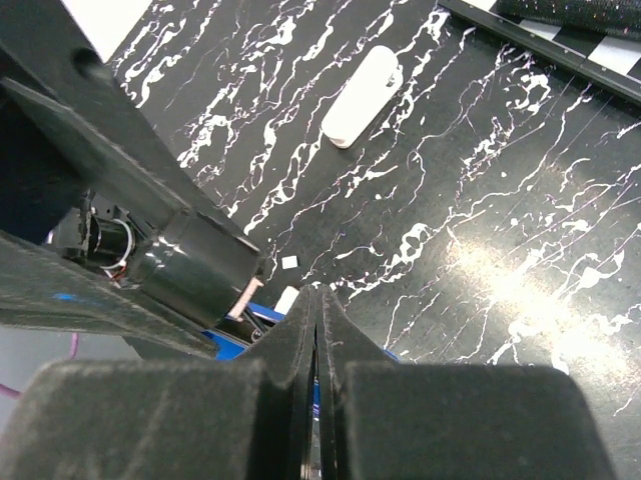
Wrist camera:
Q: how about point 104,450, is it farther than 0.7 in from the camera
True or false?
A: true
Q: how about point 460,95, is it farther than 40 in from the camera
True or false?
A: false
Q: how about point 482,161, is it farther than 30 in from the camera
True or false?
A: false
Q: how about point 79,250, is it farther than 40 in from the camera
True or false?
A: false
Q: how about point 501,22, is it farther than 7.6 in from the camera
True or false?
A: true
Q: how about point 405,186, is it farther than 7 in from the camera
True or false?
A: true
